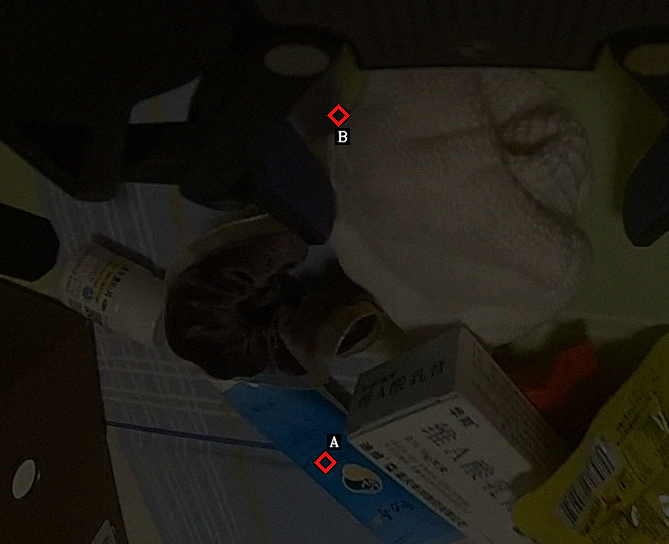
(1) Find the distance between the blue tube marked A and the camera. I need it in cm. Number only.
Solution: 24.3
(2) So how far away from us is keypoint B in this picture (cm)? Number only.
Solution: 18.5
